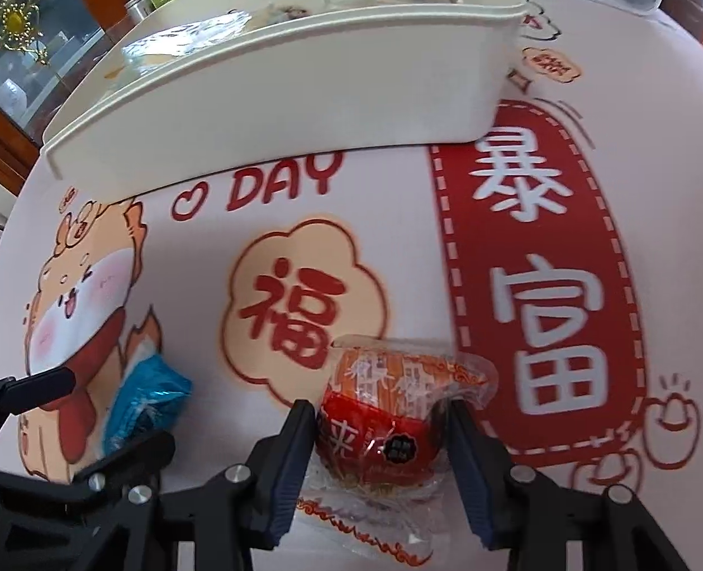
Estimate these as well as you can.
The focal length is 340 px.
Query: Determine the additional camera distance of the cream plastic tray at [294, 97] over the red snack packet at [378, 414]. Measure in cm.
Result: Approximately 5.1 cm.
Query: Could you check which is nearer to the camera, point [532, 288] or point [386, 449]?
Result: Point [386, 449].
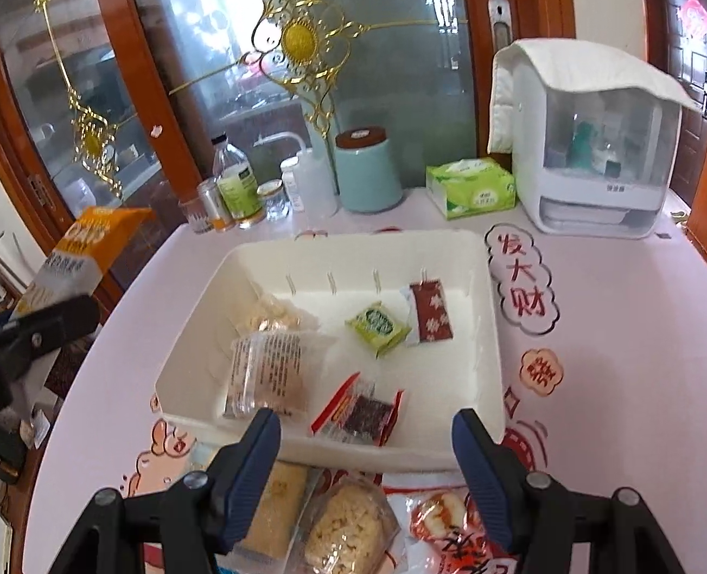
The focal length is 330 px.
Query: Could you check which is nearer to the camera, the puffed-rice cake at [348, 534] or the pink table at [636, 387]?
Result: The puffed-rice cake.
